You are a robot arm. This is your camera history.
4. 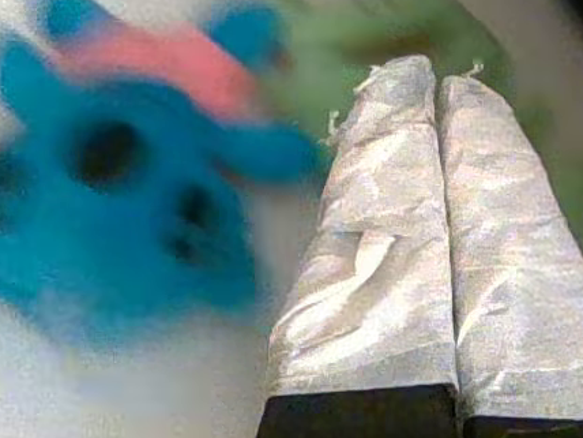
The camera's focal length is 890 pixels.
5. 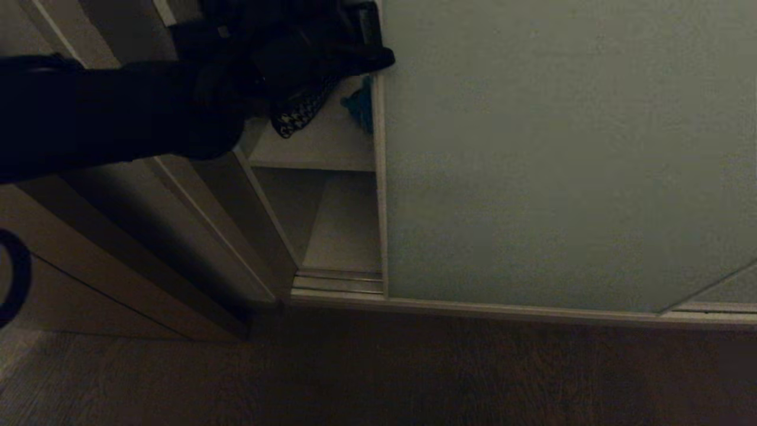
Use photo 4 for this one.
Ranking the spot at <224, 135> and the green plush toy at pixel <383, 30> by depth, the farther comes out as the green plush toy at pixel <383, 30>.
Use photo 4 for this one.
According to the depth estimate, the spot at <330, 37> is 55 centimetres from the camera.
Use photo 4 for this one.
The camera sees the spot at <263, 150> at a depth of 47 centimetres.
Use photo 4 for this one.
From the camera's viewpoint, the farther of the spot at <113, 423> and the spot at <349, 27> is the spot at <349, 27>.
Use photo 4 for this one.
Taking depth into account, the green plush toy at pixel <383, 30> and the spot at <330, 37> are 4 centimetres apart.
